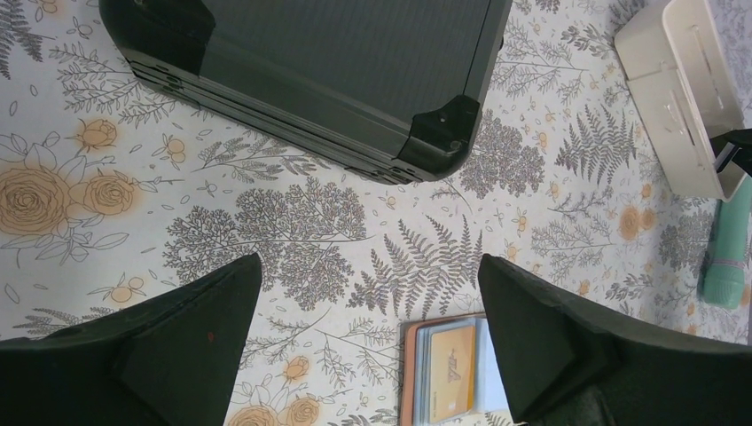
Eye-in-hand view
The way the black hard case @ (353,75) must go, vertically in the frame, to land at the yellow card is down.
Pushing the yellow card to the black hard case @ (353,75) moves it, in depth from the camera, closer
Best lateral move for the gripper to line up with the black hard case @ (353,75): left.
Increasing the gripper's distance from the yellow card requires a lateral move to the left.
